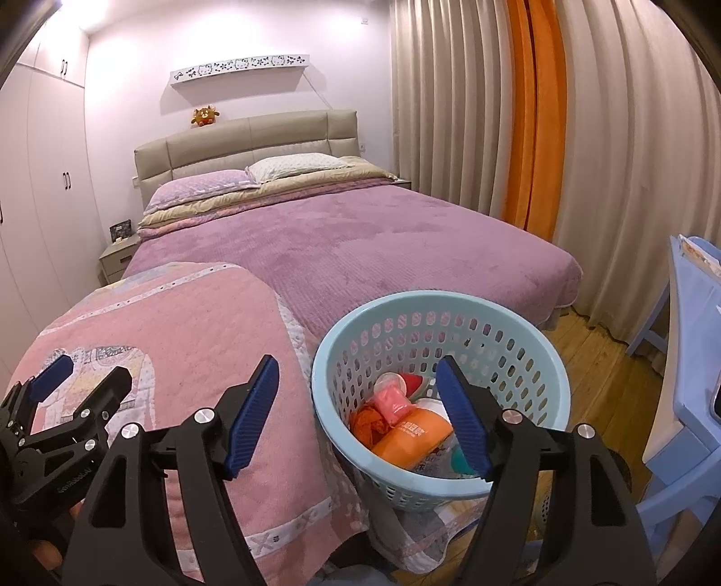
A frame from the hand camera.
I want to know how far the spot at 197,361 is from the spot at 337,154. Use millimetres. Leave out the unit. 2304
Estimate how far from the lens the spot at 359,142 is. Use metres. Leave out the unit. 2.395
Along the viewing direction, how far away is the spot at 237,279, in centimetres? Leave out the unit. 37.3
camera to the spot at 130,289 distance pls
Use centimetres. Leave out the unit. 36.4
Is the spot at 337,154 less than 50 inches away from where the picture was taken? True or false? false
